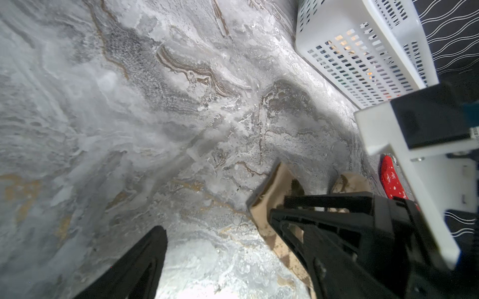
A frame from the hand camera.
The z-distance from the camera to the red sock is 36.6 cm.
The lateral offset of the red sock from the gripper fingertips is 34.1 cm right.
